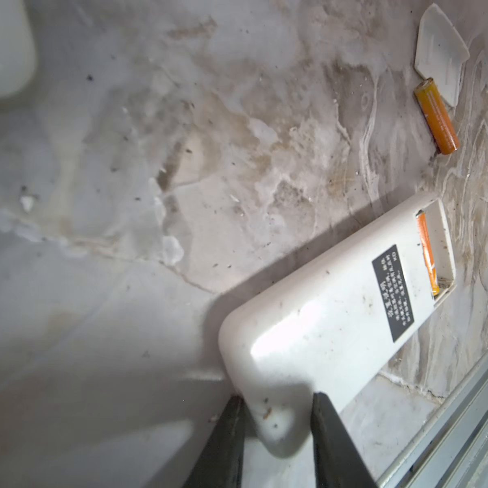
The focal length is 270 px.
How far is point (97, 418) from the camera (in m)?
0.08
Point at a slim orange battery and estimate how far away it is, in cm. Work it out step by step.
Location: (427, 94)
Opposite edges: (422, 82), (452, 152)
Apparent size = sqrt((452 - 422)^2 + (152 - 82)^2) = 76 px
Actual size: about 4.4 cm
Depth = focal length * actual size / apparent size = 270 * 4.4 / 76 = 15.6 cm
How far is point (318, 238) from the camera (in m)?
0.12
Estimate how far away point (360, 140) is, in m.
0.14
